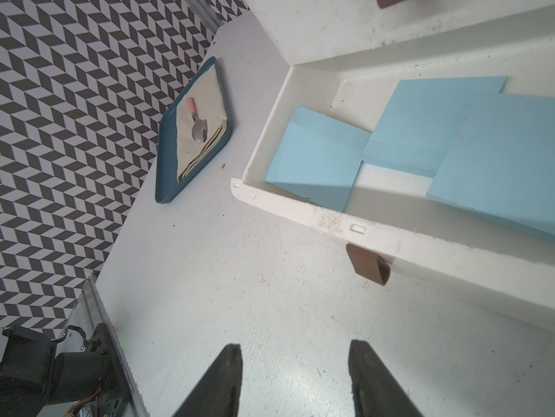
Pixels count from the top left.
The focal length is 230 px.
What is the Euclidean distance from the gripper fingertips to the spoon? Give it in centimetres. Round it. Tell me briefly.

Estimated at 42 centimeters.

what is distance of the dark blue tray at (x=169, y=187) to the camera
Give it in centimetres. Round it. Tell me briefly.

Roughly 46 centimeters from the viewpoint.

If you want to line up with the dark blue tray, is it a left or a right move? Tell me briefly.

Hmm, left.

